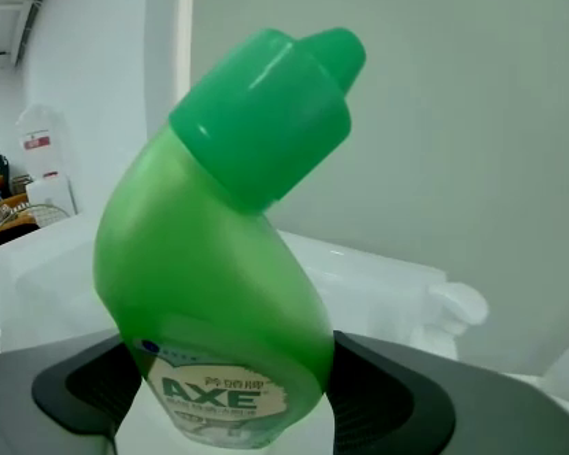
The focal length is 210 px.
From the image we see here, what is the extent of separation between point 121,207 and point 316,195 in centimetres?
51.9

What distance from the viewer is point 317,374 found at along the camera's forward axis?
78 millimetres

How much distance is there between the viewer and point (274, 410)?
0.078 metres

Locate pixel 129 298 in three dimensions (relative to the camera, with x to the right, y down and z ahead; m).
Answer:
(-0.050, 0.024, 0.053)

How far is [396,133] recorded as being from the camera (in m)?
0.428

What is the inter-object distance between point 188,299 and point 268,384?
4.8 centimetres

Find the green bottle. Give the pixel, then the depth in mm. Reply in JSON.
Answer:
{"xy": [215, 288], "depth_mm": 56}

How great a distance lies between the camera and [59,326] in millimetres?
264

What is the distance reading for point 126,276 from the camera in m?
0.052

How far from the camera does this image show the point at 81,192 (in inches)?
33.27

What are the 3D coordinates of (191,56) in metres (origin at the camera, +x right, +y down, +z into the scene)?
(-0.265, -0.550, 0.502)

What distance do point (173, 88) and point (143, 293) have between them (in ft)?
2.307

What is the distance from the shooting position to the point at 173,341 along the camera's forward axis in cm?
5.8

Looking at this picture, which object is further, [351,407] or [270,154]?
[351,407]

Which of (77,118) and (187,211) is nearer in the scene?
(187,211)

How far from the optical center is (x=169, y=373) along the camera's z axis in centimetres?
6.3

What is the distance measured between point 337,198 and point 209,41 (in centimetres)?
59.1

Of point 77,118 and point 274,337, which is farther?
point 77,118
